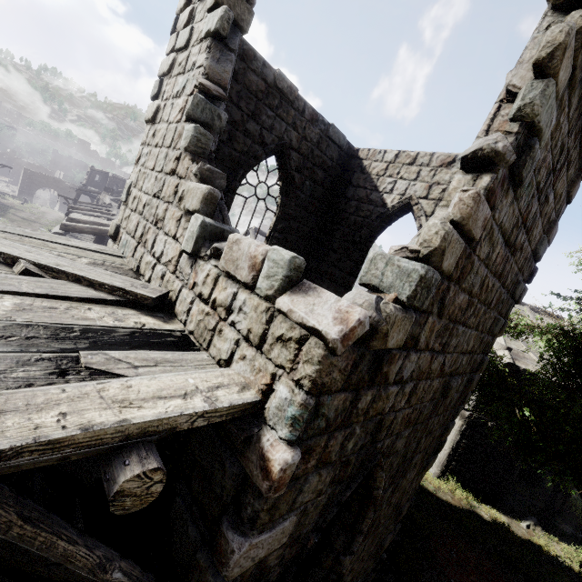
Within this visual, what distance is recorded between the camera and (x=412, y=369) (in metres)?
3.35

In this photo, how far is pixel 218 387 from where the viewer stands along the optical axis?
7.65 feet

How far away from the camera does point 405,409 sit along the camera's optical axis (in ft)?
12.3

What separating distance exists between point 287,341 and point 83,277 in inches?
104

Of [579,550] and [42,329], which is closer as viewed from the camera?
[42,329]

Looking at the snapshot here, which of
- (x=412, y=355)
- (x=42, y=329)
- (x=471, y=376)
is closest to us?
(x=42, y=329)

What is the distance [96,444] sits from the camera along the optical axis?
158cm

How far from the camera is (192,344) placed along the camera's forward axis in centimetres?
318

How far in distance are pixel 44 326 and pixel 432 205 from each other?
779 centimetres

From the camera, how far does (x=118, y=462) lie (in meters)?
1.60

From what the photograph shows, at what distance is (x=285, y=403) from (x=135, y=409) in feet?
3.33

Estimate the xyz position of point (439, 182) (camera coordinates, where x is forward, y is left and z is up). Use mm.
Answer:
(7250, -3704, 2707)

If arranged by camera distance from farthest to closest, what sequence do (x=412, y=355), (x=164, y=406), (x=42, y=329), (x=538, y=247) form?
(x=538, y=247) → (x=412, y=355) → (x=42, y=329) → (x=164, y=406)

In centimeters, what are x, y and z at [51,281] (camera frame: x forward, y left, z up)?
(314, 259, 10)

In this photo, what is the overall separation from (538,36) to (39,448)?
5429 mm

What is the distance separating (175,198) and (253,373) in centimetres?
299

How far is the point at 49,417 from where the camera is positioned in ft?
5.07

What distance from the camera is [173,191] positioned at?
4.34m

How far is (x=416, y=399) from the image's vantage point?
391 cm

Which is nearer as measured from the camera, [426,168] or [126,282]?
[126,282]

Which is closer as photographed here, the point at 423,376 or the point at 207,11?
the point at 423,376

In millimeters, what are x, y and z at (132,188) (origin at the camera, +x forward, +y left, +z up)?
(5750, 3136, 2021)

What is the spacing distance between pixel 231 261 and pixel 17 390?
1813 millimetres
